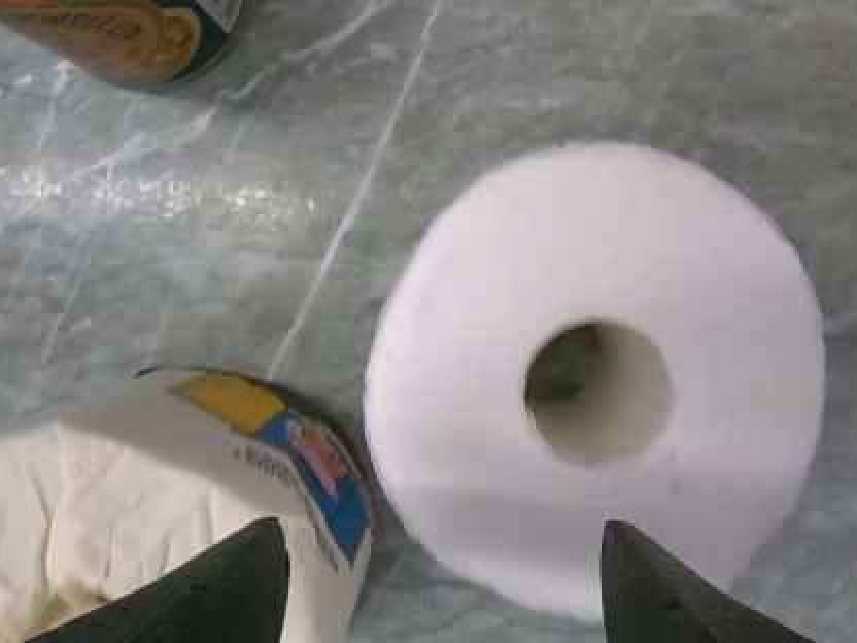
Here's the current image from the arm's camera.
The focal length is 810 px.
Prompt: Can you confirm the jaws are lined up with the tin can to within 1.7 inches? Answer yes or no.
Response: No

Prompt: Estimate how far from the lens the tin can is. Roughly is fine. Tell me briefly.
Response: Close to 8 inches.

